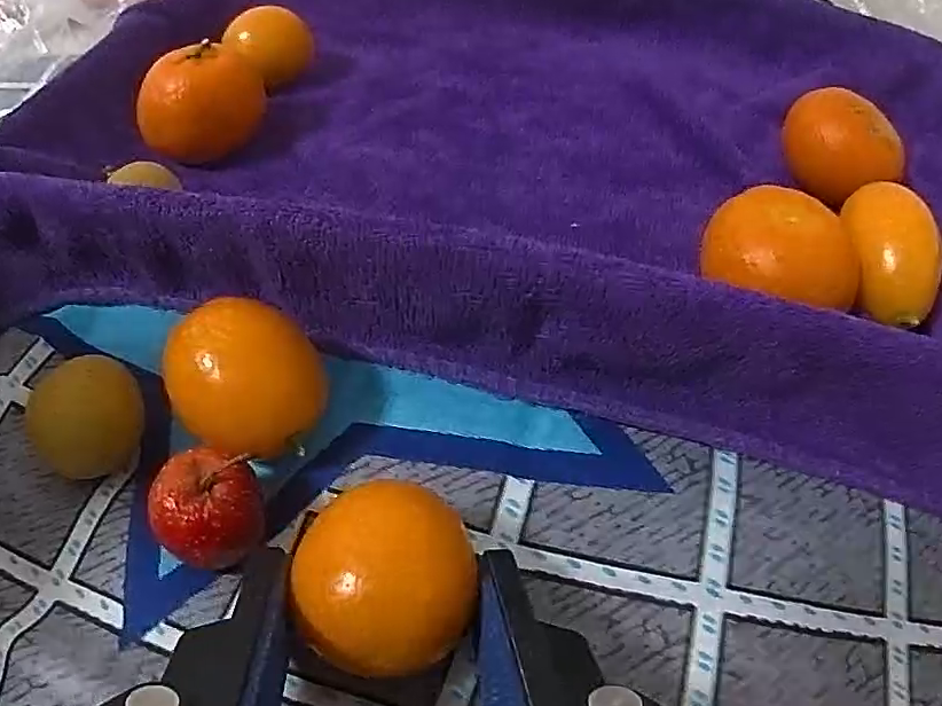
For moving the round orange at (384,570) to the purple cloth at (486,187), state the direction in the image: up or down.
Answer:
Up
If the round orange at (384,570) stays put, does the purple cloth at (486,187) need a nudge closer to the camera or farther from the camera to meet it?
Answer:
Closer
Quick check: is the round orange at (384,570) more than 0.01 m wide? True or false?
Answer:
True
